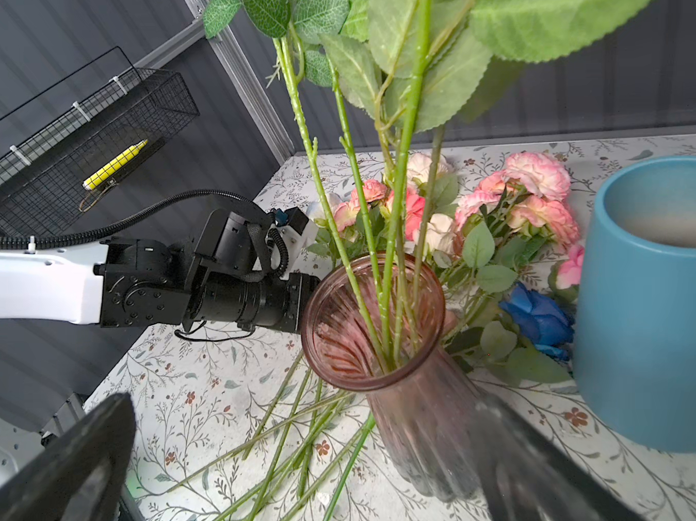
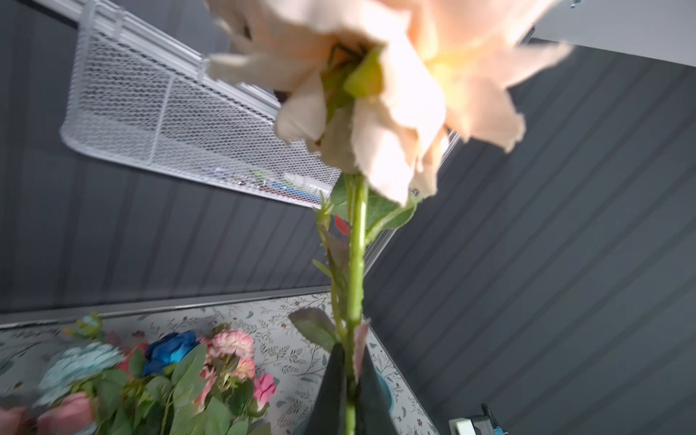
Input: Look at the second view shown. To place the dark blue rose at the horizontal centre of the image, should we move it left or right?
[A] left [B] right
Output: [B] right
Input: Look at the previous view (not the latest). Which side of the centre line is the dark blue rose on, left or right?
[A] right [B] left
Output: [A] right
